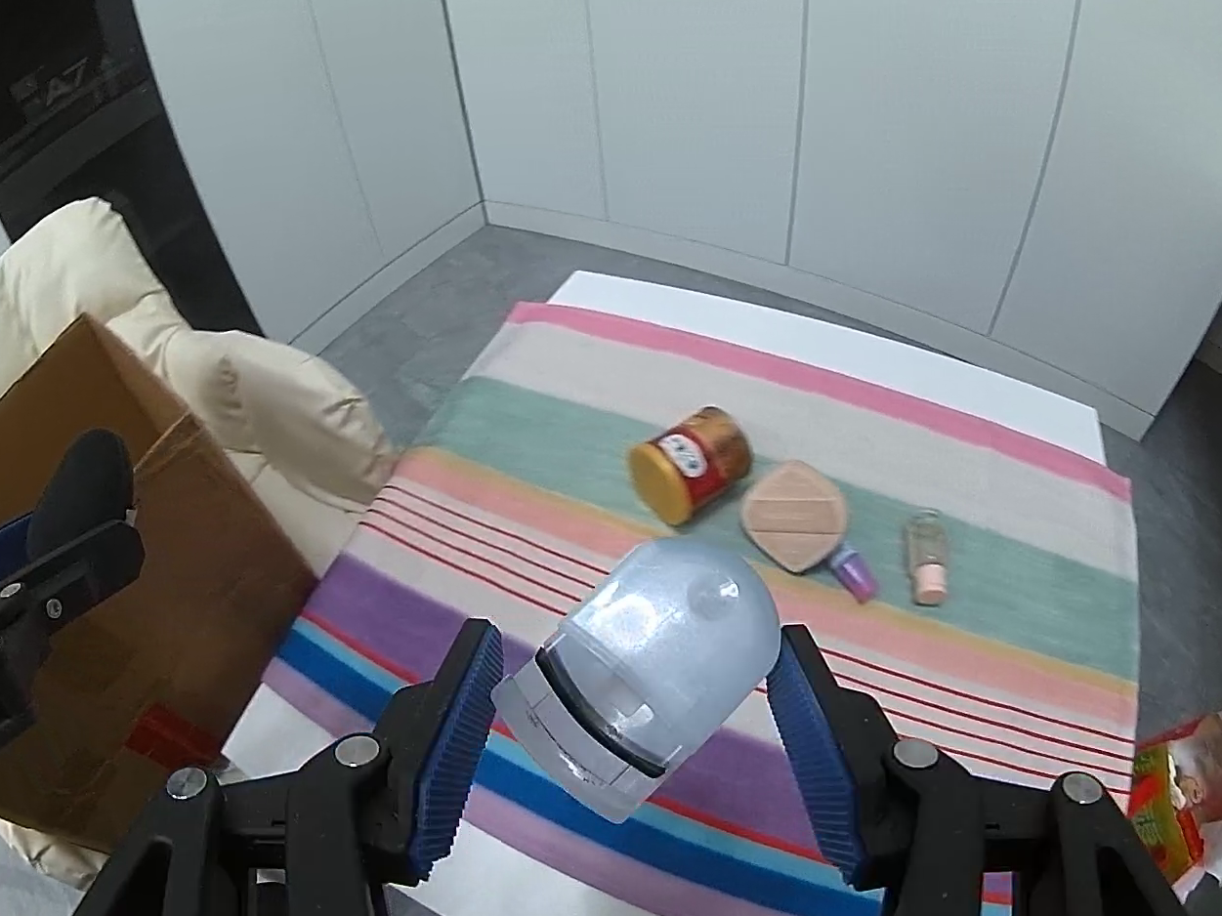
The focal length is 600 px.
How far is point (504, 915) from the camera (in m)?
0.252
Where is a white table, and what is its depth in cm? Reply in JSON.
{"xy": [626, 289], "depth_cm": 57.3}
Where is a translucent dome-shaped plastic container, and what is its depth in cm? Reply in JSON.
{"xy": [654, 657], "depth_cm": 10.6}
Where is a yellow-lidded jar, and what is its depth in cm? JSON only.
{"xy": [692, 461], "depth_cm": 36.6}
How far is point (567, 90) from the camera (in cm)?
116.6
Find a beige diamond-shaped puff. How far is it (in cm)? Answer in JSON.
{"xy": [797, 514], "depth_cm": 35.6}
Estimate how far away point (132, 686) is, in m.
0.257
